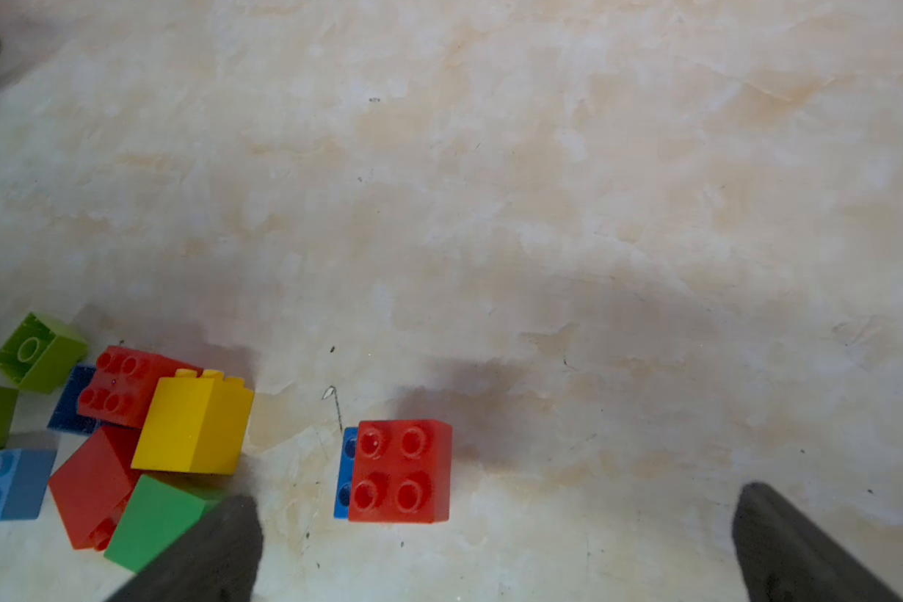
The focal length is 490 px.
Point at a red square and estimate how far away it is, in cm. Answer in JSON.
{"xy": [405, 448], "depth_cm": 17.9}
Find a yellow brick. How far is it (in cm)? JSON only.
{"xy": [200, 412], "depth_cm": 23.1}
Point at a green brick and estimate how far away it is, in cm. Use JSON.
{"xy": [42, 351], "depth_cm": 28.0}
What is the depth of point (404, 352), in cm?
25.7
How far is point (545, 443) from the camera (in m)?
0.225
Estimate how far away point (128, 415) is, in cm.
23.2
